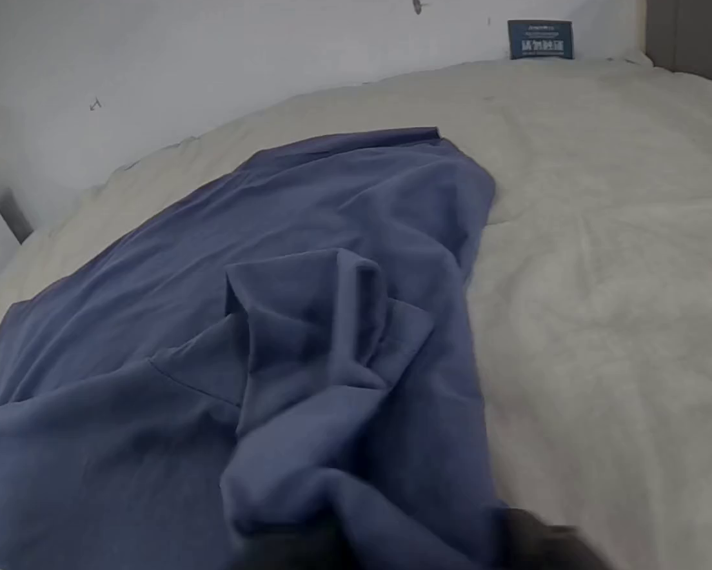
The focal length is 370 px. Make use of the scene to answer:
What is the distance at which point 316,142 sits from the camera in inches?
12.95

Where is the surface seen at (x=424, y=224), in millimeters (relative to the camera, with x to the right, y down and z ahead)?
(36, -34, 200)

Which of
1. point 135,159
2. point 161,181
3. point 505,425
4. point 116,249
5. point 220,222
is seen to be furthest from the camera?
point 135,159

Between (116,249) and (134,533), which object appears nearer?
(134,533)

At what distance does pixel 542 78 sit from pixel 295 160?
45.6 cm

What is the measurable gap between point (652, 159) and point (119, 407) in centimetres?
41.2

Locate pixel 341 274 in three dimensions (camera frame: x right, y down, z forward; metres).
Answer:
(-0.006, -0.004, 0.150)

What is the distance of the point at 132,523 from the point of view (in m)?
0.132

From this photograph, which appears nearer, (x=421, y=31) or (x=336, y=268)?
(x=336, y=268)

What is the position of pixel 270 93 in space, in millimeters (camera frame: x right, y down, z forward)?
(-249, -524, 926)

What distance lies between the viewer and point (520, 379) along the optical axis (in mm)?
131

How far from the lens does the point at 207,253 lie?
26.5 centimetres

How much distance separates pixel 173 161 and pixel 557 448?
0.839 metres

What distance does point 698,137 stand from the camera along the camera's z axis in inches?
9.83

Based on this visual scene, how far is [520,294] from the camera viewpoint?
163mm

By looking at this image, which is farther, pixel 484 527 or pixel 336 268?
pixel 336 268

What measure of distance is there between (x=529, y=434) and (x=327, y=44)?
101.2 cm

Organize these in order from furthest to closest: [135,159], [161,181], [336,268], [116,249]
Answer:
[135,159], [161,181], [116,249], [336,268]

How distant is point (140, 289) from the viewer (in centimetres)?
26.2

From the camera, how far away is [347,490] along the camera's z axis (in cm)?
9.0

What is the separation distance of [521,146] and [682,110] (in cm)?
29.0

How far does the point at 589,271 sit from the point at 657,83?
0.585 m

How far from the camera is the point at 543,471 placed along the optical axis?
0.101 m
